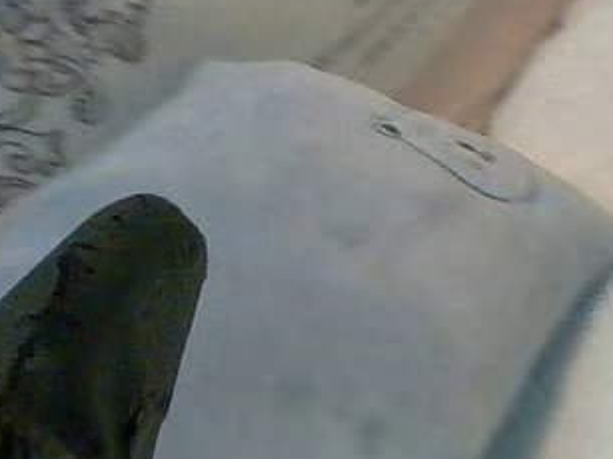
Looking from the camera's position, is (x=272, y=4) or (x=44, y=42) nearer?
(x=44, y=42)

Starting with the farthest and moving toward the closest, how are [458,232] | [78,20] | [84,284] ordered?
[78,20] > [458,232] > [84,284]

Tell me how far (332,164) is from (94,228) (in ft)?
0.806

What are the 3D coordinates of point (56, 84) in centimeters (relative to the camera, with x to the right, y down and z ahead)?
(-12.5, -7.4, 42.5)

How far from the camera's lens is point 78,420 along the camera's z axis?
0.073 m

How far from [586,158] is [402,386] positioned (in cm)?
34.5

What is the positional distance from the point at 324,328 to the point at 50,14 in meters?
0.247

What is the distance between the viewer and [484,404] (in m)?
0.297

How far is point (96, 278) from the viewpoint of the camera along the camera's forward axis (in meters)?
0.083

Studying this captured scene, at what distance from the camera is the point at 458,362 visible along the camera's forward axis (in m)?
0.297

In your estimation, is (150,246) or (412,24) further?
(412,24)

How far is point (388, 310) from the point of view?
0.294 meters

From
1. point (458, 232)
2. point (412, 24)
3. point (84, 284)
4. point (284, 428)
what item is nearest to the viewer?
point (84, 284)

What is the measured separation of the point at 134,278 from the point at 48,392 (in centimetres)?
1.9

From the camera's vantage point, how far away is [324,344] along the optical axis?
27.7 cm

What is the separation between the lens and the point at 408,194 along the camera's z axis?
1.099 ft

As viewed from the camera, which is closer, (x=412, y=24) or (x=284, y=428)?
(x=284, y=428)

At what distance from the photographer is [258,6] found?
54.2 centimetres

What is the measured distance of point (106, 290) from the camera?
83 mm

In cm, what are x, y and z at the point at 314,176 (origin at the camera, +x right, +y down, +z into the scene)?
(0.4, -2.1, 32.7)

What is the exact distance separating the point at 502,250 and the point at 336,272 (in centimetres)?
8.5

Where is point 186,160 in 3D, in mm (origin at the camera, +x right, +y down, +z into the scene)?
(-46, -27, 326)
